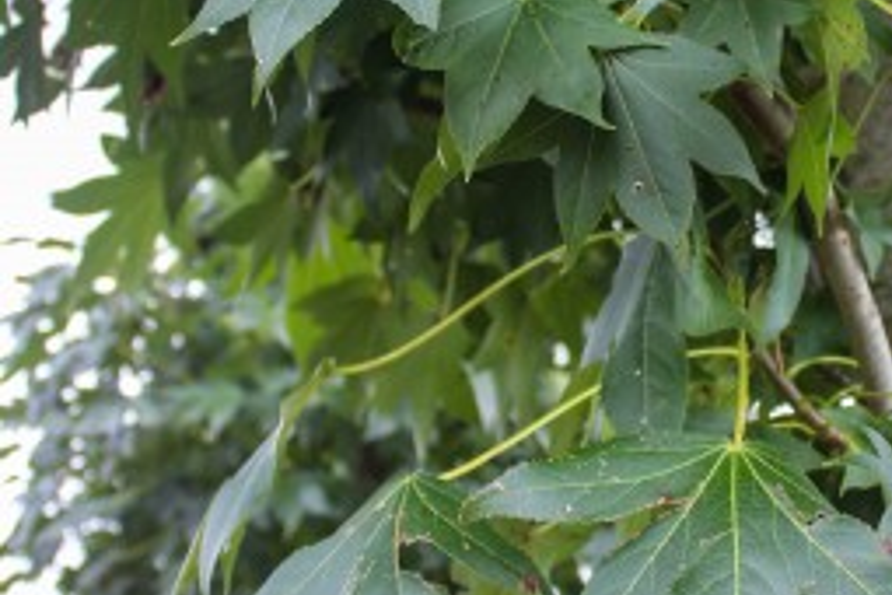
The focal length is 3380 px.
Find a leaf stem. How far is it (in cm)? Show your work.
Location: (466, 309)
Opposite edges: (337, 376), (610, 229)
Apparent span = sqrt((610 - 337)^2 + (376 - 229)^2) = 310 px
Physical span: about 10.7 cm
Depth = focal length * physical span / apparent span = 3380 * 10.7 / 310 = 116.7 cm
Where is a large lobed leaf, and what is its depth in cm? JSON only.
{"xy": [746, 589], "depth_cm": 93.3}
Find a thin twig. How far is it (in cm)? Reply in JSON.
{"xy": [837, 260], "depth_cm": 111.9}
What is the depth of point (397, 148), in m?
1.34
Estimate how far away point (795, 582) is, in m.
0.94
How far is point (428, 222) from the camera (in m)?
1.38
